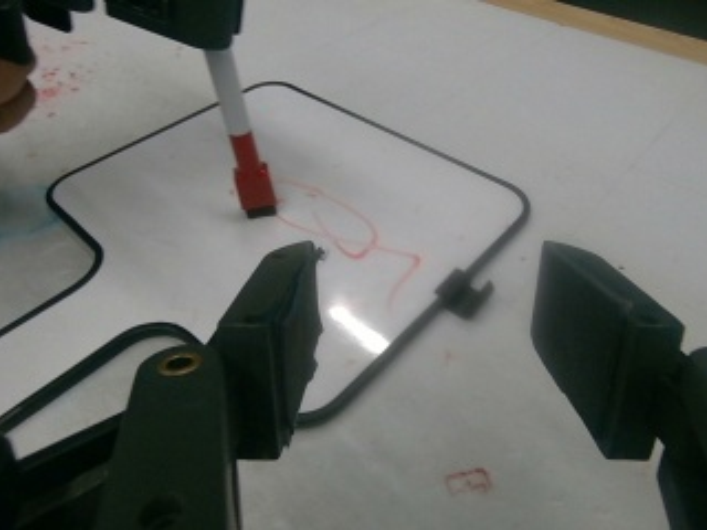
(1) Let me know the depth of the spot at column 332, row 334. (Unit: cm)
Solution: The spot at column 332, row 334 sits about 18.5 cm away.
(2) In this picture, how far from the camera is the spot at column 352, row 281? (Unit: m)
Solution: About 0.203 m from the camera.
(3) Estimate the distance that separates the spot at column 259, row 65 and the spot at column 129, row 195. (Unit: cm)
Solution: They're about 15.6 cm apart.
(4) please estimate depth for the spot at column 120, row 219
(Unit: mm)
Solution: I'd say 238 mm.
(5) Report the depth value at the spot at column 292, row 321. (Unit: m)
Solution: It's roughly 0.082 m from the lens.
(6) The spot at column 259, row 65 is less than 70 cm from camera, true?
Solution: yep
